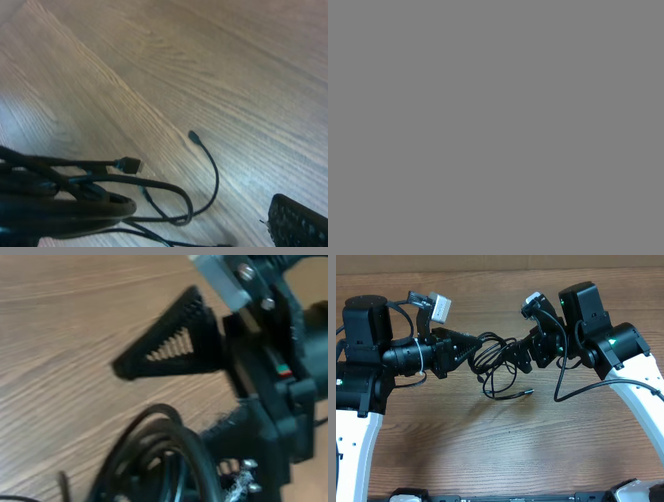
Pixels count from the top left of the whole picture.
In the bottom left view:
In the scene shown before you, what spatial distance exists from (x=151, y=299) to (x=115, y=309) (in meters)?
0.095

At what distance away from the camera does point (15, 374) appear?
0.513 m

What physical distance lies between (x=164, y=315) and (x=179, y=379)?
0.416m

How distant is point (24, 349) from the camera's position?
54.0cm

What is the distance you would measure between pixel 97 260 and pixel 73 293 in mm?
115

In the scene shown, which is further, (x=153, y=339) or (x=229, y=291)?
(x=153, y=339)

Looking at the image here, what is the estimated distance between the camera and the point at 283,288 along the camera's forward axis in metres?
0.165

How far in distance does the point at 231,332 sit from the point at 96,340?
0.421 m

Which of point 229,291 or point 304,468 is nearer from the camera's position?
point 229,291

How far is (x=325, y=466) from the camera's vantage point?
0.758 meters

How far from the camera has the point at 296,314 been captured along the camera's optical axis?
172 millimetres

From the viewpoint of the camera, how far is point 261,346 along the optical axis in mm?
190

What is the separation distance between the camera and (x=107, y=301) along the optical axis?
2.208ft

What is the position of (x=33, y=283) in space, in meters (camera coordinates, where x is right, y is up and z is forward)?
(-0.194, 0.144, 0.609)

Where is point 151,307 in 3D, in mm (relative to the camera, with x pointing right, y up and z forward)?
(-21, 134, 726)

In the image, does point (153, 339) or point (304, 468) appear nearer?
point (153, 339)

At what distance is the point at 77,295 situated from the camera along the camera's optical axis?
64.3 cm
